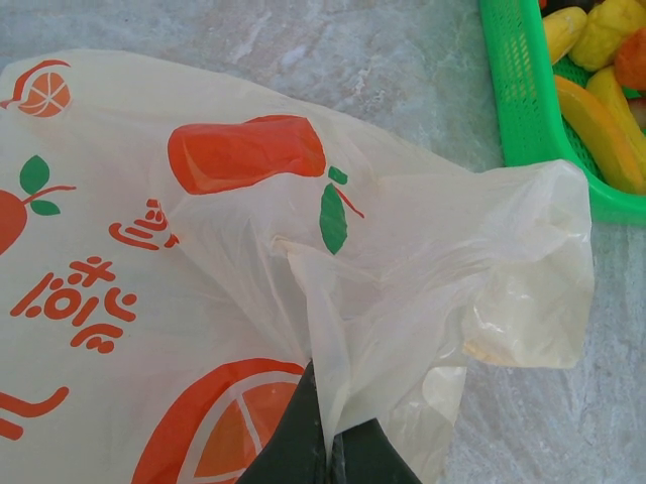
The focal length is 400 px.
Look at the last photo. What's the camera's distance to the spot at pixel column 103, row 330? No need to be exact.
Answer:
25 centimetres
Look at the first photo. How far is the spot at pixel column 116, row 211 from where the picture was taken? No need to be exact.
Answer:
27 centimetres
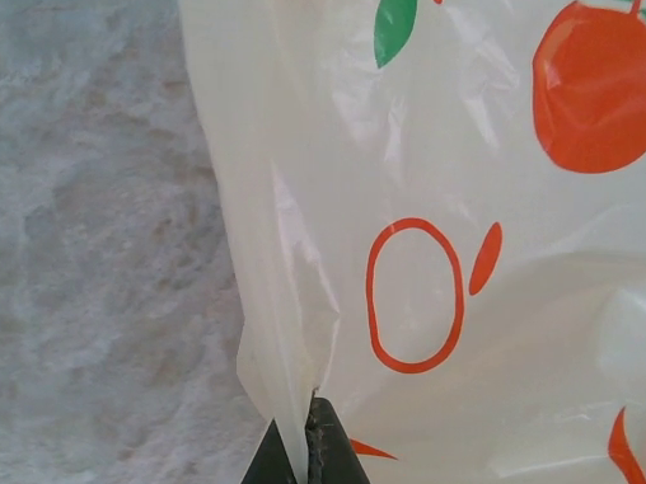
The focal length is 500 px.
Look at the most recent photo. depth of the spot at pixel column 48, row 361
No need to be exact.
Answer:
26 centimetres
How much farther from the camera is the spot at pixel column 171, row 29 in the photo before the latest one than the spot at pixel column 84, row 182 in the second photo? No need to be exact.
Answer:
6 centimetres
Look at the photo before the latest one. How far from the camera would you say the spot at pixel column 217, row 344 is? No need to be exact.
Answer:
24 centimetres
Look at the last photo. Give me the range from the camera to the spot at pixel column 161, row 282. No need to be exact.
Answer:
28 centimetres
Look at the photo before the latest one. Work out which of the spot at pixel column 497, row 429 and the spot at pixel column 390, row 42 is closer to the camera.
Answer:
The spot at pixel column 497, row 429
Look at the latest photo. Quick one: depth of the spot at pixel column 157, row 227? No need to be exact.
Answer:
29 centimetres
